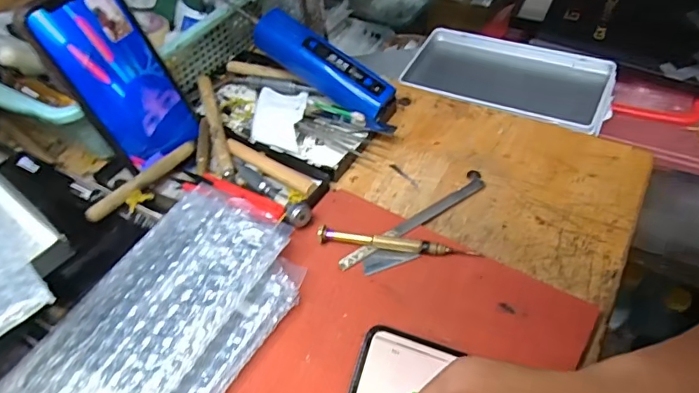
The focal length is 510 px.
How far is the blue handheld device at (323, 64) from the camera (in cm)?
44.1
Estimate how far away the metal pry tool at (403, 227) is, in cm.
36.4
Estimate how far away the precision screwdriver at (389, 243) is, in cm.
34.7
